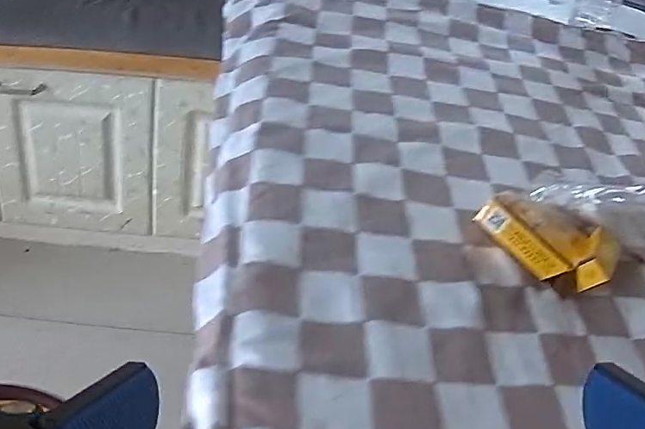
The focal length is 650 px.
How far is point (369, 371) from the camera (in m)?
0.342
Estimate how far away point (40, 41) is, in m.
0.971
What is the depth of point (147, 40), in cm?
101.9
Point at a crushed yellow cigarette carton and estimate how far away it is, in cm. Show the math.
Location: (570, 258)
Edge pixels: (478, 213), (613, 274)
Apparent size = sqrt((613 - 478)^2 + (274 - 213)^2) = 148 px
Real size: about 10.2 cm
Distance = focal length * real size / apparent size = 650 * 10.2 / 148 = 44.8 cm
